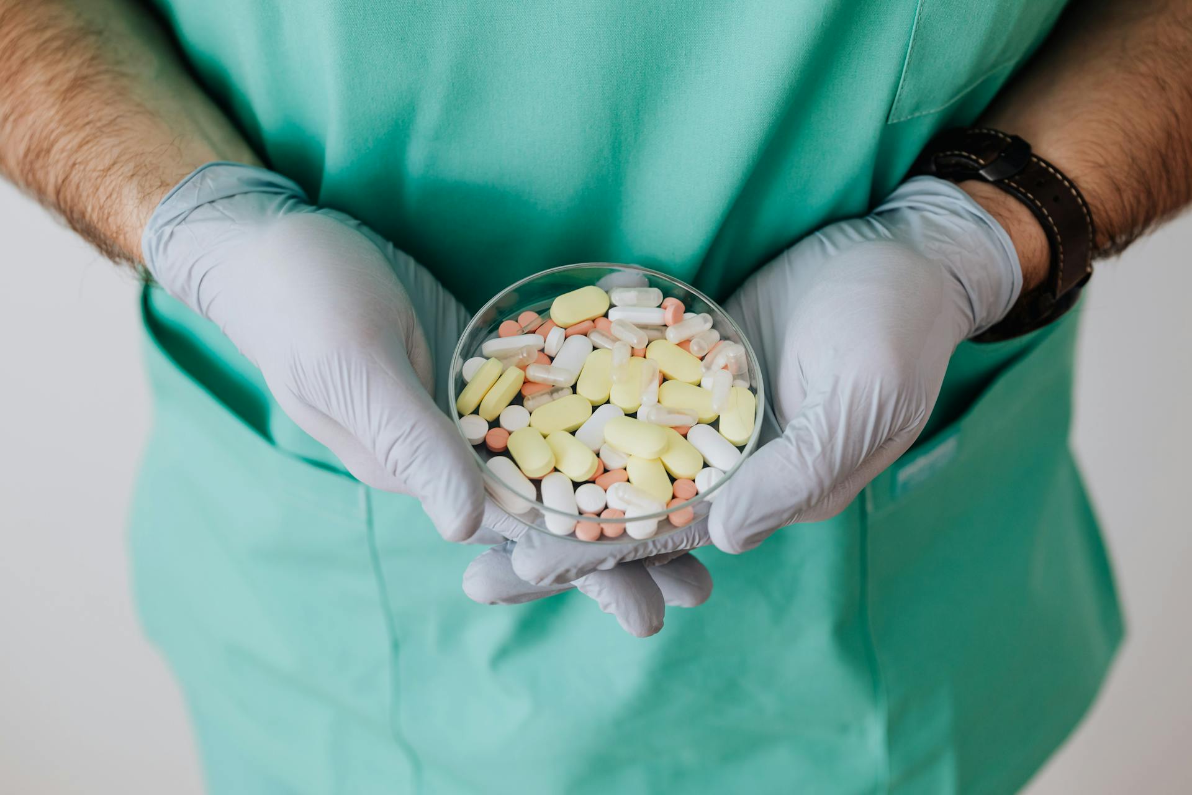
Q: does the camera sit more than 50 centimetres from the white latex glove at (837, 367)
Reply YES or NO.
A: NO.
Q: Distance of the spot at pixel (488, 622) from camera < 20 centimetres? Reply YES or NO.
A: NO.
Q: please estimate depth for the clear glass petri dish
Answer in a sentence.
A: Measured from the camera, the clear glass petri dish is 39.0 centimetres away.
